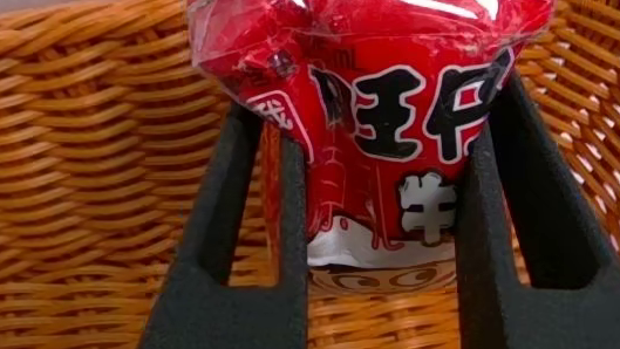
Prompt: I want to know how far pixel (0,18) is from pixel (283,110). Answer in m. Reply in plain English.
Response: The straight-line distance between pixel (0,18) and pixel (283,110) is 0.125 metres.

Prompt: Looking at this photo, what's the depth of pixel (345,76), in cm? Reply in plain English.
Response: From the viewpoint of this photo, pixel (345,76) is 9.6 centimetres away.

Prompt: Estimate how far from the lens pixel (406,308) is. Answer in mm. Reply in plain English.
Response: Pixel (406,308) appears at a camera distance of 240 millimetres.

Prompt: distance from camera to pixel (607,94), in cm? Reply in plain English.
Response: The camera sees pixel (607,94) at a depth of 21.5 centimetres.

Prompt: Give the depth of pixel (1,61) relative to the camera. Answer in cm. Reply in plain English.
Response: Pixel (1,61) appears at a camera distance of 19.5 centimetres.

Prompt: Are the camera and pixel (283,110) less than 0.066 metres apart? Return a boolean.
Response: False

